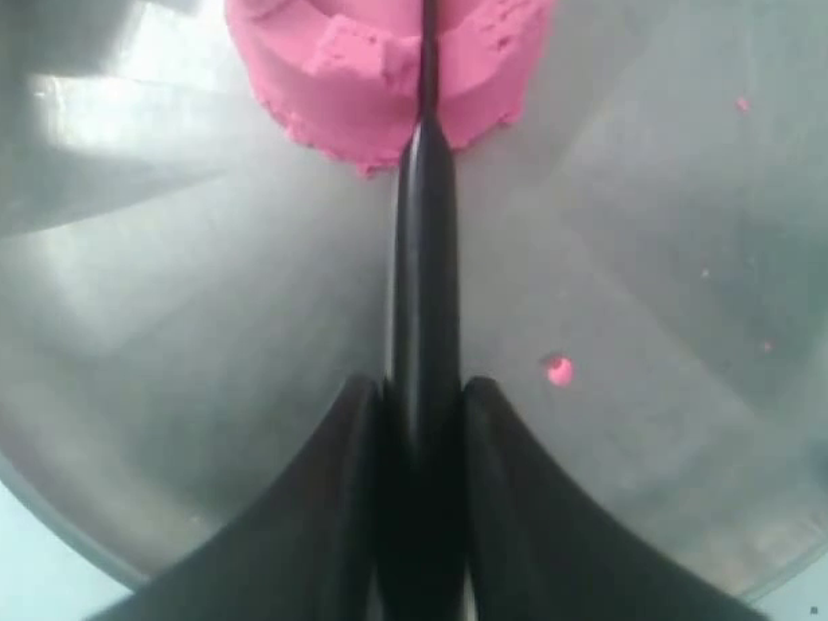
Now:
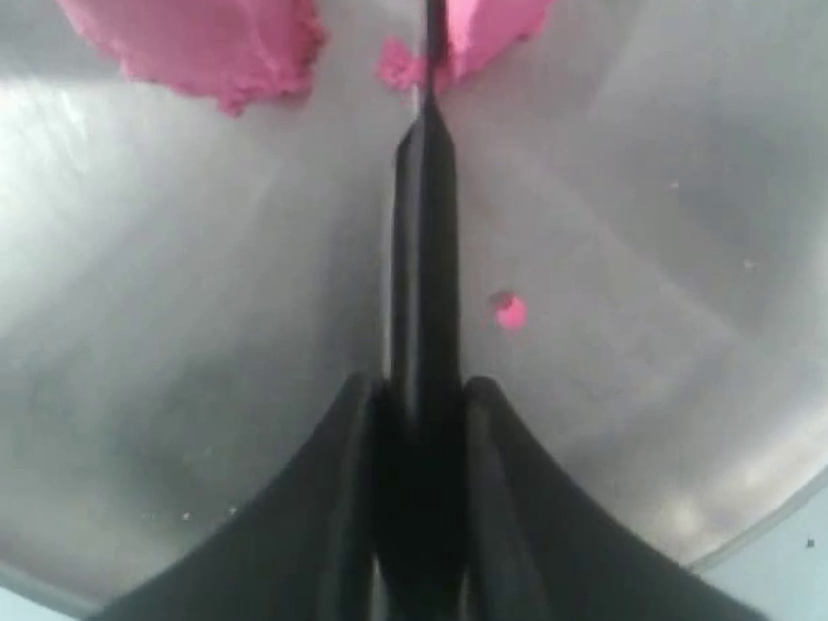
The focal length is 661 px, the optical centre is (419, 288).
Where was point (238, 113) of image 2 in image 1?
[371, 176]
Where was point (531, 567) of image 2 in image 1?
on the gripper
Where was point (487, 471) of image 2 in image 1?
on the gripper
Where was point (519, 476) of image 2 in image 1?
on the gripper
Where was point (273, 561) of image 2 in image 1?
on the gripper
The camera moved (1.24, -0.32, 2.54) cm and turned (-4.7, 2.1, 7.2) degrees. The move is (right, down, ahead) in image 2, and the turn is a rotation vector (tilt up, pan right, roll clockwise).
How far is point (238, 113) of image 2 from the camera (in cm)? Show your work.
Match in image 1: (371, 176)
Lens distortion: small
Without the rotation = (371, 176) rotated by (4.7, -2.1, -7.2) degrees = (328, 128)
Disparity in x = 328 − 238 = 90 px
Pixels from centre = 328 − 419 = -91 px
Depth = (focal length × move right − pixels from centre × move ahead) ÷ disparity = (661 × 1.24 − (-91) × 2.54) ÷ 90 = (819.64 − (-231.14)) ÷ 90 = 1050.78 ÷ 90 = 11.7 cm
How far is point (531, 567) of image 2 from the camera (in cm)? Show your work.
Match in image 1: it moves with the camera, so can't triangulate
Depth by eye ≈ 8.0 cm
